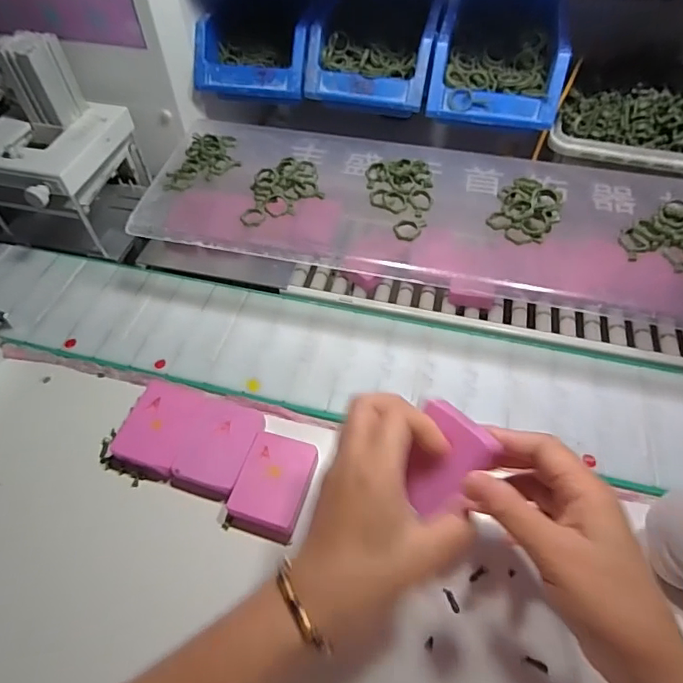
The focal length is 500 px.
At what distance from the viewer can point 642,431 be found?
419mm

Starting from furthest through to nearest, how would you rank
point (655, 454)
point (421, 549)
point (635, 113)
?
point (635, 113), point (655, 454), point (421, 549)

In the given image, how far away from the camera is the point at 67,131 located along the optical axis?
1.654 feet

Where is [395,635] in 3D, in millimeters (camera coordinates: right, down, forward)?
(36, 198, 349)

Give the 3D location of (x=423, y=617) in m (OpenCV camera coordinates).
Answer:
(0.056, 0.188, 0.353)

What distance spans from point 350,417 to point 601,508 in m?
0.15

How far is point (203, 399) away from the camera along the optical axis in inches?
17.09

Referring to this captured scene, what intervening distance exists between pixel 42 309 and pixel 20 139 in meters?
0.18

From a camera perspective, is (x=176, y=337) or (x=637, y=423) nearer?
(x=637, y=423)

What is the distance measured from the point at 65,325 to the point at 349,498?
0.36m

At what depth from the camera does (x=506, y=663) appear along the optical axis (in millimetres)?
340

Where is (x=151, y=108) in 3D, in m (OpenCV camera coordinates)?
(-0.215, -0.264, 0.545)

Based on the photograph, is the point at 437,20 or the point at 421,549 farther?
the point at 437,20

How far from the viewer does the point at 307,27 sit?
1.583 ft

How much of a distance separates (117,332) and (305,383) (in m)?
0.20

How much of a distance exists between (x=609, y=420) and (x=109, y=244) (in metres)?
0.54

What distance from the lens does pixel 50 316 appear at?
499 millimetres

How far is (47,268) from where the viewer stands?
1.755 feet

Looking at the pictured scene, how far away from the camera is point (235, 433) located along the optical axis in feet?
1.36

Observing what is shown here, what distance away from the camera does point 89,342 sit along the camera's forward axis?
0.48 metres

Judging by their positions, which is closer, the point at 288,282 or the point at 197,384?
the point at 197,384

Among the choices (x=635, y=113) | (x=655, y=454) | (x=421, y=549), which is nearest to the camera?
(x=421, y=549)

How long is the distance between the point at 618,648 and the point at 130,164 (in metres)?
0.66
